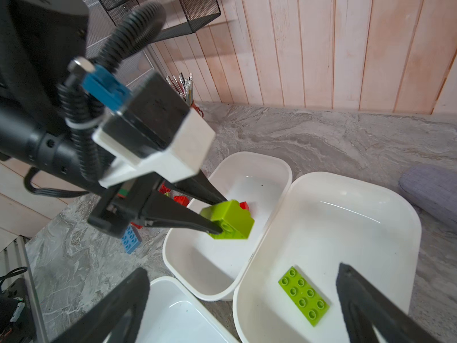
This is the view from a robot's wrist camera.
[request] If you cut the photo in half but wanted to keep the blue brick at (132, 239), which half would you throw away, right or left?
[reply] right
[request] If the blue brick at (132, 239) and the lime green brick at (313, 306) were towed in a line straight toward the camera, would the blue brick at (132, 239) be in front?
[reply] no
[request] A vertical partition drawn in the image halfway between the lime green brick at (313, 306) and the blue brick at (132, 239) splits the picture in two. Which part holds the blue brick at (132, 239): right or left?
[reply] left
